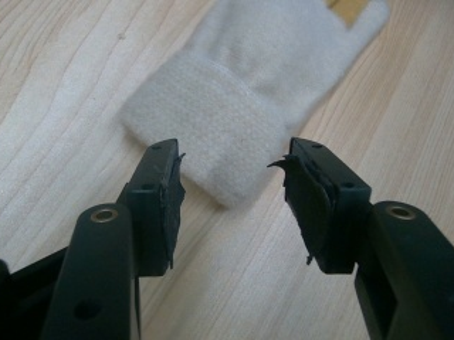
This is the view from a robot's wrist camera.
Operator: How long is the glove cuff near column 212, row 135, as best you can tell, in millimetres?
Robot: 72 millimetres
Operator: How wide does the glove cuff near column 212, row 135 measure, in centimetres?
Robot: 4.4 centimetres
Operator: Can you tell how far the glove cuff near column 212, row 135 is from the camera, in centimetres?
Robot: 14.6 centimetres
